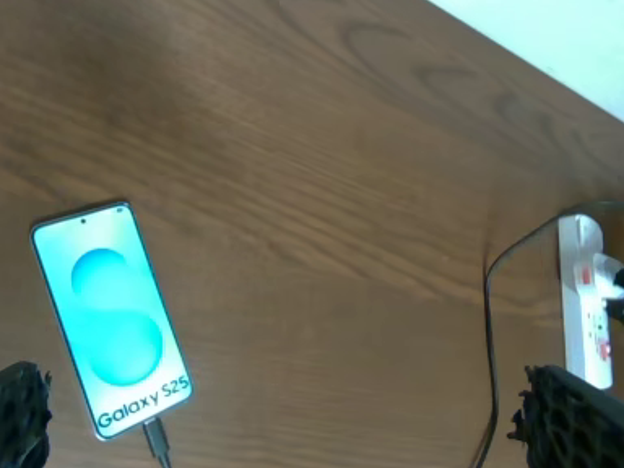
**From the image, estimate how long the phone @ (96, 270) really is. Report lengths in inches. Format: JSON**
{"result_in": 5.8}

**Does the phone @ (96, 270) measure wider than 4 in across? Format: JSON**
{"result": false}

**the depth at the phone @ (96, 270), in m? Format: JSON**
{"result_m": 0.355}

